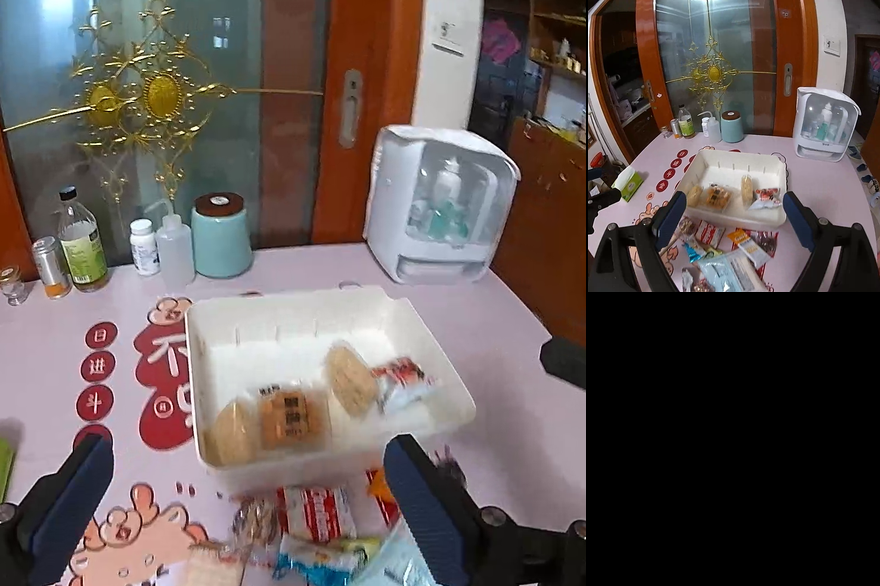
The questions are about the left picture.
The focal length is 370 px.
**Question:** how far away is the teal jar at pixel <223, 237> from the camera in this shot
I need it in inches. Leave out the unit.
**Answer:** 24.2

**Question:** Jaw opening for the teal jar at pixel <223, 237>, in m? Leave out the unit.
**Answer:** 0.102

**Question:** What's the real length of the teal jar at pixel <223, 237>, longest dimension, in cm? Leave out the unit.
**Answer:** 15.9

